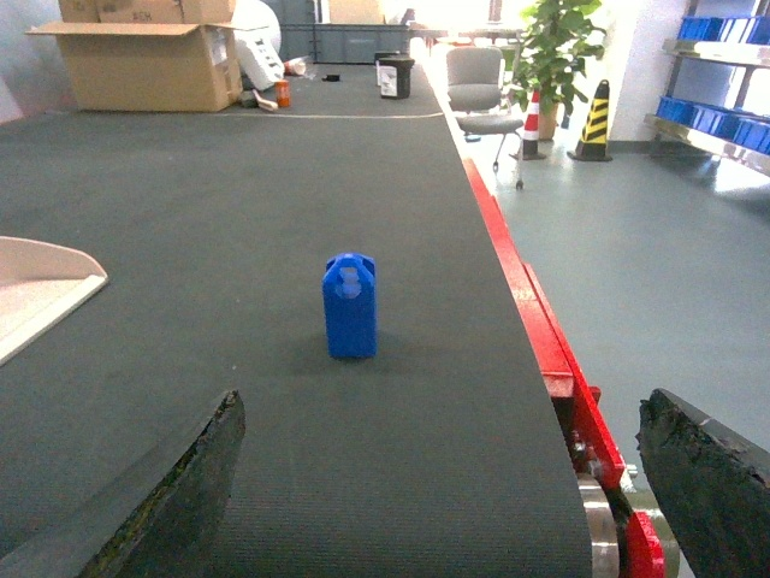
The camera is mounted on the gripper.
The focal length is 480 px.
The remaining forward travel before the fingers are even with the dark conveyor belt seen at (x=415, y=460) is 0.177 metres.
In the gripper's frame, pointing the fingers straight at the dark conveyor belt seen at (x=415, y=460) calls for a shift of 0.005 metres to the right and 0.216 metres down.
